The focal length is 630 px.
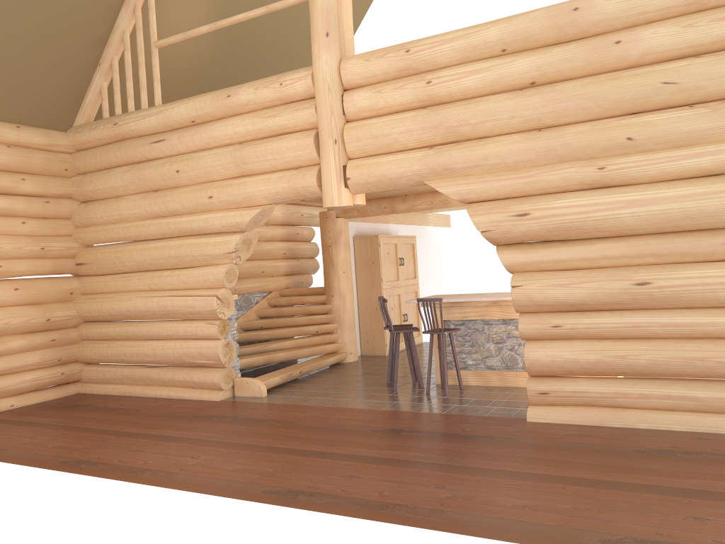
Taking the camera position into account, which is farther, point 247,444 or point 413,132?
point 413,132

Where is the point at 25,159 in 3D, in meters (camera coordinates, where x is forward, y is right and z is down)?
(9.82, -5.28, -1.76)

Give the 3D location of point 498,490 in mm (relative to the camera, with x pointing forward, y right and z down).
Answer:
(4909, 1060, 1708)

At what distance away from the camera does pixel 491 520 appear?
4363mm

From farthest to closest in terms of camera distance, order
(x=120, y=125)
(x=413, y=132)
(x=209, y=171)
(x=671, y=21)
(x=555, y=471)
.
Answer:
(x=120, y=125)
(x=209, y=171)
(x=413, y=132)
(x=671, y=21)
(x=555, y=471)

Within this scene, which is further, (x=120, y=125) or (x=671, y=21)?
(x=120, y=125)

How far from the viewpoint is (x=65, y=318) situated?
10.3 meters

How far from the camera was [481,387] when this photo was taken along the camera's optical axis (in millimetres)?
8853

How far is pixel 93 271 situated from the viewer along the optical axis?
34.7 ft

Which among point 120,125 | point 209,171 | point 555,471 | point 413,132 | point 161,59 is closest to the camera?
point 555,471

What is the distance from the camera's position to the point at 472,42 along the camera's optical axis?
23.4ft

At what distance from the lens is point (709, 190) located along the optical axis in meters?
5.99

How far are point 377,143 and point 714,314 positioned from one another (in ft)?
13.6

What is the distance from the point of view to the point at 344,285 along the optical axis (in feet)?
39.4

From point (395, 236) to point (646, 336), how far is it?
7209 mm

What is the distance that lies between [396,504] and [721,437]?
3.29m

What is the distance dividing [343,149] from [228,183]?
1934 millimetres

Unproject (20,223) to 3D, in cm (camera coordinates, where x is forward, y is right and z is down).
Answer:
(980, -534, -76)

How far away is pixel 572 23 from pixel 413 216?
8918 millimetres

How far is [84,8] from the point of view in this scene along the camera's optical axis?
9.51 meters

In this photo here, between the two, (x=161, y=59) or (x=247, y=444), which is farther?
(x=161, y=59)

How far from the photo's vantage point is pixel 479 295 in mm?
9524

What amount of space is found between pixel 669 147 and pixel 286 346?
7.07m
